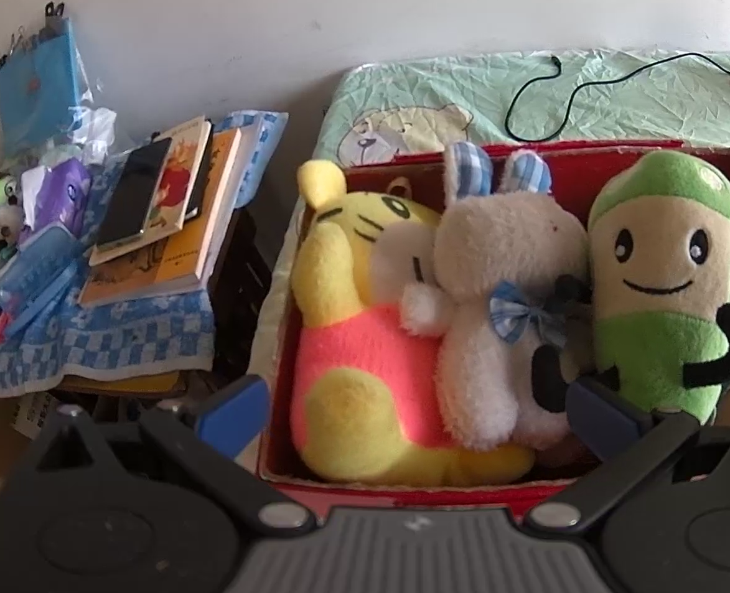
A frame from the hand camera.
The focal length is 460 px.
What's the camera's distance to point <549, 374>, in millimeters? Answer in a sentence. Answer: Measured from the camera, point <549, 374> is 171 mm away.
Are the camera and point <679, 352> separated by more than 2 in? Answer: yep
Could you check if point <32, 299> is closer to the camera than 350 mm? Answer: nope
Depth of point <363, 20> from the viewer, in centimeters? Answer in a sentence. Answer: Relative to the camera, point <363, 20> sits at a depth of 55.3 cm.
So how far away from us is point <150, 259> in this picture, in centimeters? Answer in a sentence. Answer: The depth of point <150, 259> is 46.5 cm.
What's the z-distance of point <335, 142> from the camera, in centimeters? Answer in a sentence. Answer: The depth of point <335, 142> is 50.9 cm.
